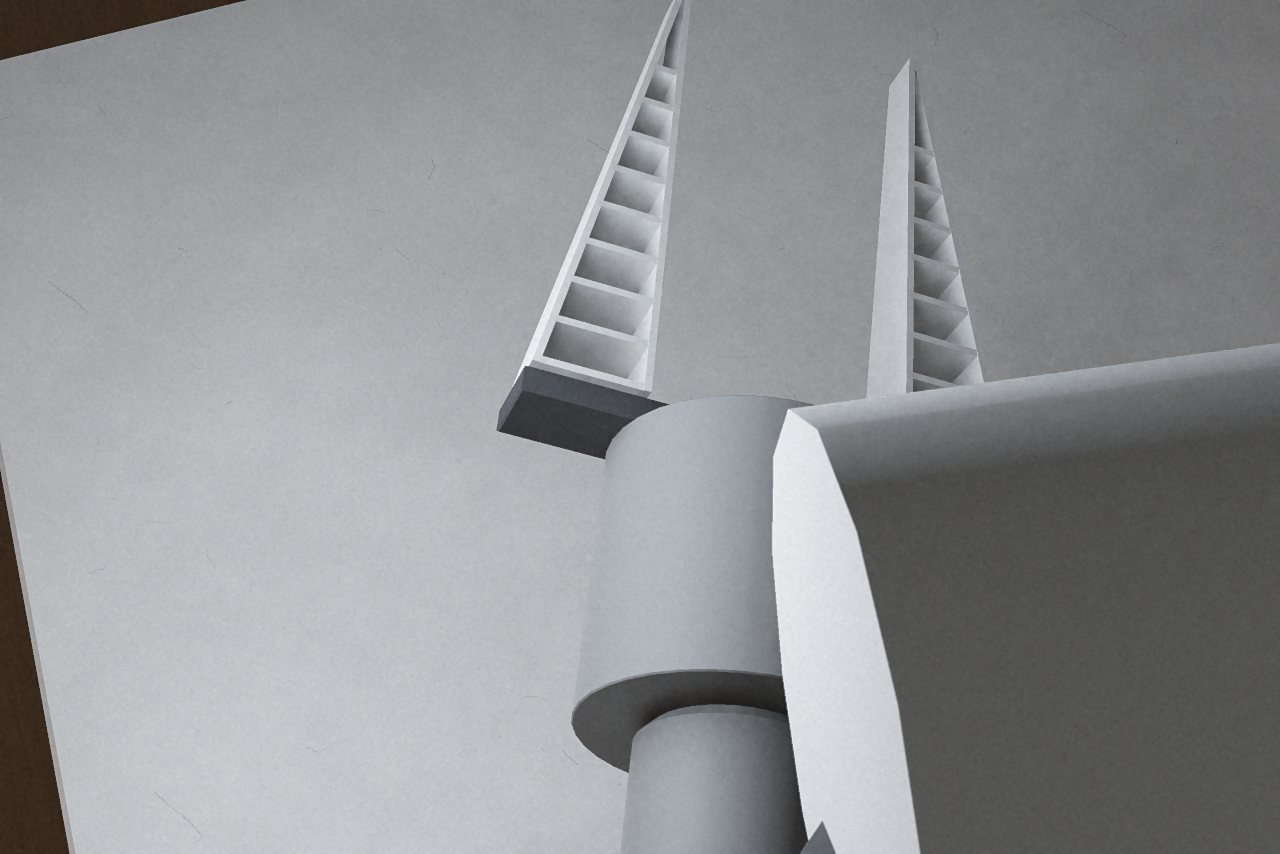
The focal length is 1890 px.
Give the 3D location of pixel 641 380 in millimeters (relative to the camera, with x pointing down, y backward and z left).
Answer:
(-10, -399, 0)

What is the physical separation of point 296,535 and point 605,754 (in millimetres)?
224

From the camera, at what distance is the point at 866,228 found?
0.649m

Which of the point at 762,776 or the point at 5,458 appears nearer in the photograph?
the point at 762,776

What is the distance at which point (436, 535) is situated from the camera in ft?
1.932

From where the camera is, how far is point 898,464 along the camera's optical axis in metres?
0.212

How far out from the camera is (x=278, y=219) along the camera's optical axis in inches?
25.74

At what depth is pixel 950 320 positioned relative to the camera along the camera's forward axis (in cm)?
44.0

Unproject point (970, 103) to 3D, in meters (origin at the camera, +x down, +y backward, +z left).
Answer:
(-0.116, -0.678, -0.119)

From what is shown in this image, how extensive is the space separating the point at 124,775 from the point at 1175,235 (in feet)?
1.263

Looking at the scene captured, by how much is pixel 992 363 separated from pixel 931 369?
18.8 centimetres

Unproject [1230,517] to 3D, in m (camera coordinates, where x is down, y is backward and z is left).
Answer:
(0.010, -0.202, -0.063)

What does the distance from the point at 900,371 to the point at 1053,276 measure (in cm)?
23.1

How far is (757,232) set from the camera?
0.649 m

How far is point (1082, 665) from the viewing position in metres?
0.194

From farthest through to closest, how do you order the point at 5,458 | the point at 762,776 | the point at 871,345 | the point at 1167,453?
the point at 5,458
the point at 871,345
the point at 762,776
the point at 1167,453

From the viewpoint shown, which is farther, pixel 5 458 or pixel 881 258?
pixel 5 458

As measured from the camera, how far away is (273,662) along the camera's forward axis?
56.7 cm

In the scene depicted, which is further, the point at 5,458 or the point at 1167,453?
the point at 5,458

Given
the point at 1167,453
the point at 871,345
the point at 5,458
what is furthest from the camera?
the point at 5,458

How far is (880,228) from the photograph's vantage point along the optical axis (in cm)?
46.3

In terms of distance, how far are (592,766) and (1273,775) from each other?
36.9 cm

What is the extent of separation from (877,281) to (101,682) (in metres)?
0.268
